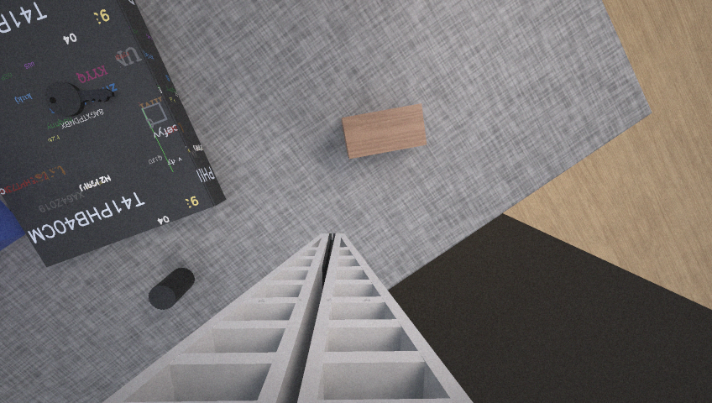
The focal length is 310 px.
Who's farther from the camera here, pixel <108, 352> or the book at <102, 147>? pixel <108, 352>
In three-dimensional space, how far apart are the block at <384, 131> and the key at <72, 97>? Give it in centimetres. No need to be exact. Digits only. 20
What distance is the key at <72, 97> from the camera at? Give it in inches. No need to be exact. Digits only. 8
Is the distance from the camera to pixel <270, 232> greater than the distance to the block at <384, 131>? yes
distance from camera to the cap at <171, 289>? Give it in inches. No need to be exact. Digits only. 9
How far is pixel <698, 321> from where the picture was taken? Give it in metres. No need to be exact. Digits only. 0.35
